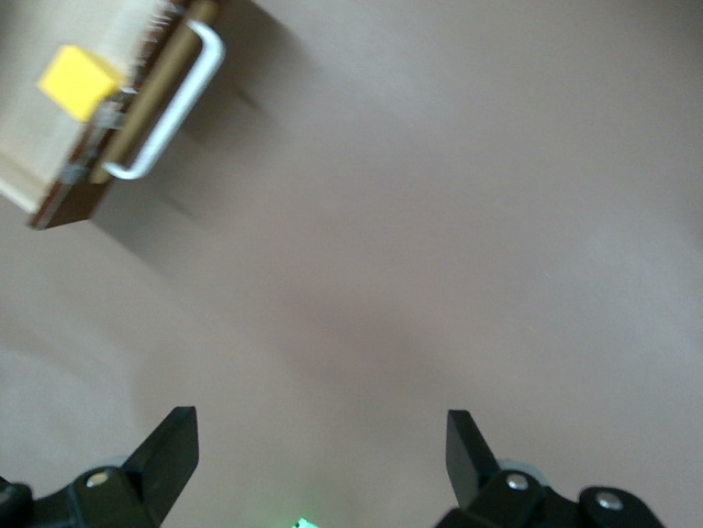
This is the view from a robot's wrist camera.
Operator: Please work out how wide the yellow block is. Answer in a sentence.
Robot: I'd say 2.2 inches.
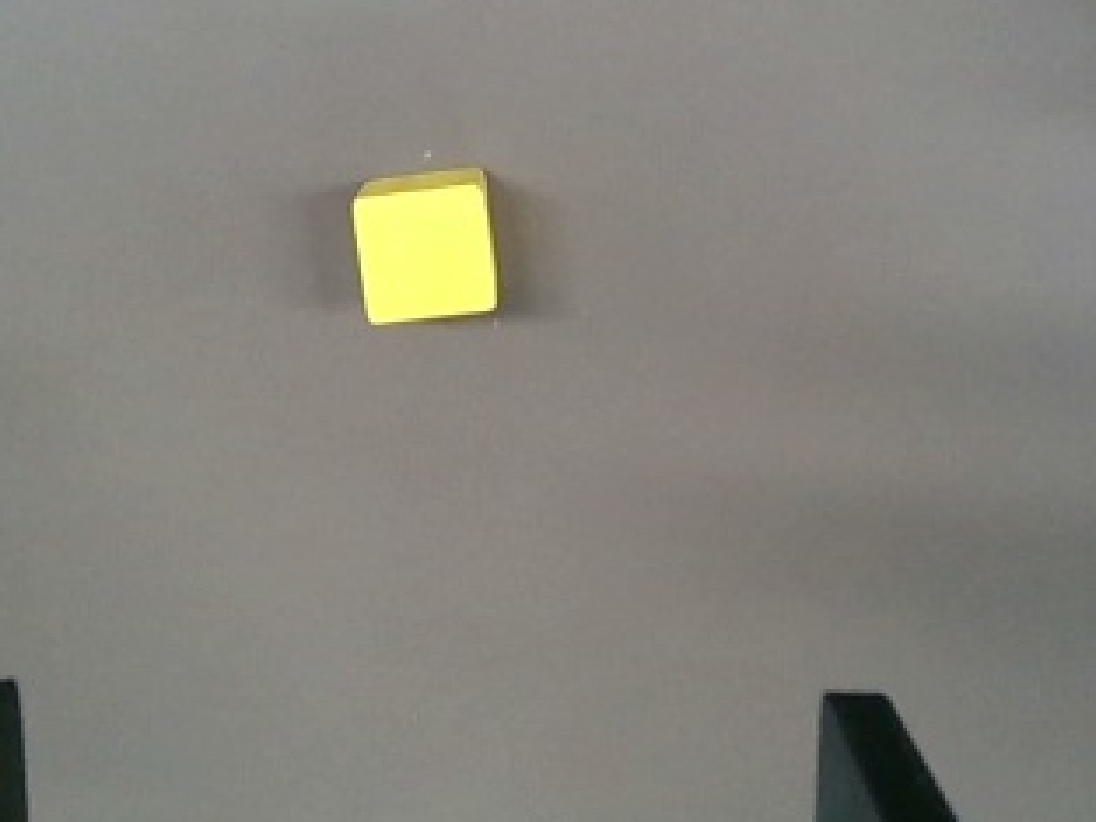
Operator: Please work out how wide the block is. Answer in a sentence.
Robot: I'd say 2.1 inches.
